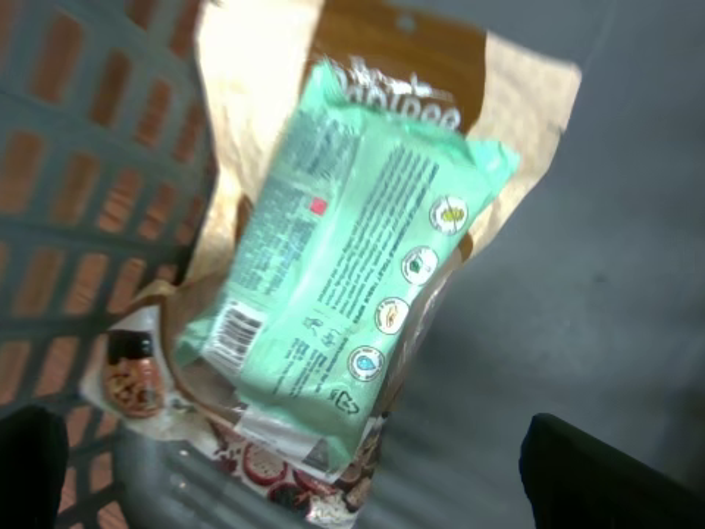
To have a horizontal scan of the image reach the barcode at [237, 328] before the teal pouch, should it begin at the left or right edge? Left
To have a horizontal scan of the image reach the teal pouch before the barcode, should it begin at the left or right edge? Right
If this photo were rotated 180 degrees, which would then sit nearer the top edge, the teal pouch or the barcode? The barcode
